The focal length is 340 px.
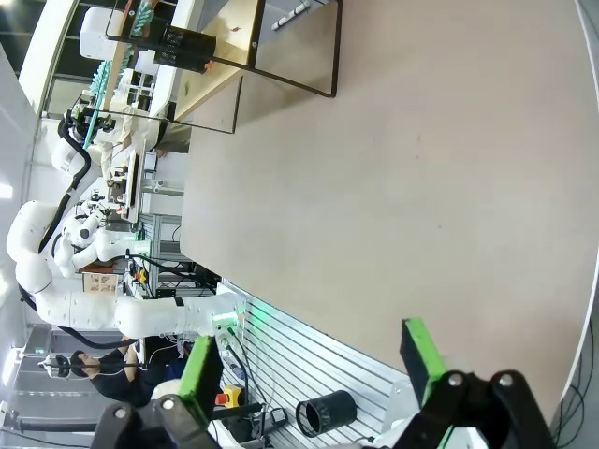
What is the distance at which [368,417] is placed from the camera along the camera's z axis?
598 millimetres

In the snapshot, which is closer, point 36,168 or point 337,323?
point 337,323

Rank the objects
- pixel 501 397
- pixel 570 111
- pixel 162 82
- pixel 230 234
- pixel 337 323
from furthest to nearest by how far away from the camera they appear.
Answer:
pixel 162 82
pixel 230 234
pixel 337 323
pixel 570 111
pixel 501 397

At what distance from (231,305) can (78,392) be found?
422.8 cm

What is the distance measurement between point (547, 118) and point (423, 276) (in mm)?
227

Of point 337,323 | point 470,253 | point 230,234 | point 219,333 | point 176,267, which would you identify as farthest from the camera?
point 176,267

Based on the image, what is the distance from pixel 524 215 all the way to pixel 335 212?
0.28 m

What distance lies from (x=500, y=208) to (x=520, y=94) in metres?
0.12

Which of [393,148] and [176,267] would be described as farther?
[176,267]

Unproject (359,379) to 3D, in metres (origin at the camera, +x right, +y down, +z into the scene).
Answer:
(0.122, 0.302, 0.631)

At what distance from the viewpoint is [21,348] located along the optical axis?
12.456 feet

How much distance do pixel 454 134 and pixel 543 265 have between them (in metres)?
0.18

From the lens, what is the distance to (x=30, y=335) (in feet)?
14.28

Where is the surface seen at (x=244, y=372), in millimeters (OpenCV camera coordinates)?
(-175, 450, 993)

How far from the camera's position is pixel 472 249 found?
32.6 centimetres

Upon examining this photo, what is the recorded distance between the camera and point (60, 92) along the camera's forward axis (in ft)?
12.69

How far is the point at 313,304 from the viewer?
540mm

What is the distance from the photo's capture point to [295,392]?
31.69 inches

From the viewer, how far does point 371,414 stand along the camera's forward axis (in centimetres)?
59.4

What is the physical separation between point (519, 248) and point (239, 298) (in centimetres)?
91.0

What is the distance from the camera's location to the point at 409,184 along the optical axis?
0.40m

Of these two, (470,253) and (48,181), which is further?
(48,181)

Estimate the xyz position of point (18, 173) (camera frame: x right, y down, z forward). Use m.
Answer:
(-4.288, -0.868, 3.788)
